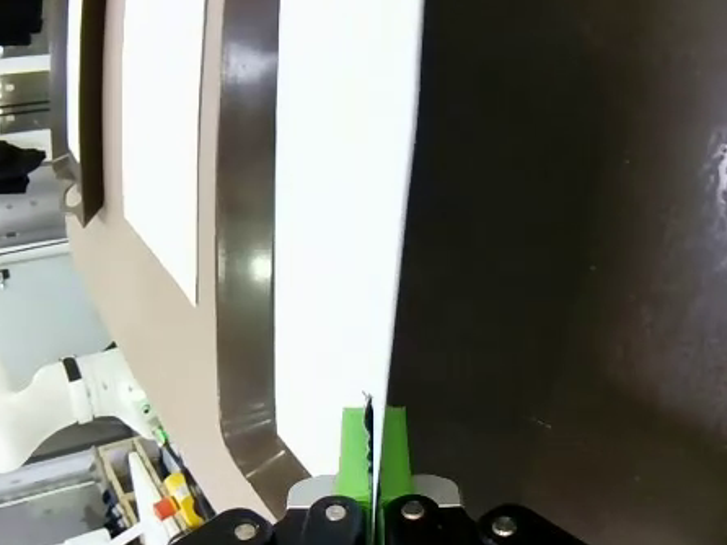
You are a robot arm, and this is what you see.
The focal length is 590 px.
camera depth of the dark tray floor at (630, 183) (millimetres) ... 139
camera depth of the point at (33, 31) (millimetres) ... 3289
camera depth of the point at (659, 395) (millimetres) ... 141
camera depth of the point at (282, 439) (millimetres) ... 337
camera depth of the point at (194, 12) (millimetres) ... 358
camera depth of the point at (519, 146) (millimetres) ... 166
